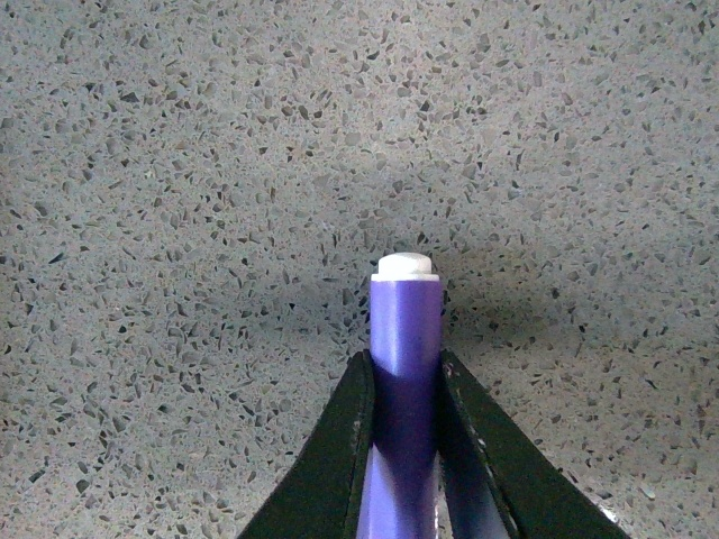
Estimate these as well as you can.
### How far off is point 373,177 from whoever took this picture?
10.8 cm

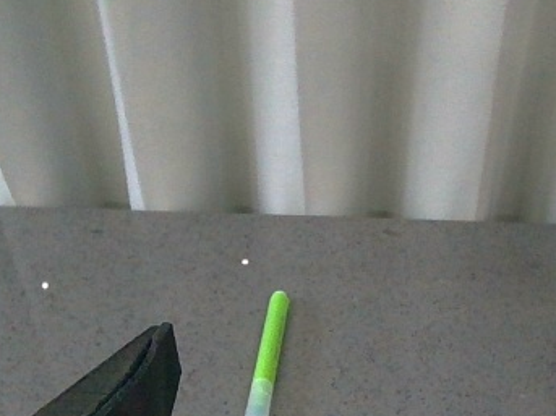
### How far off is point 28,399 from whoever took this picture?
46.8 cm

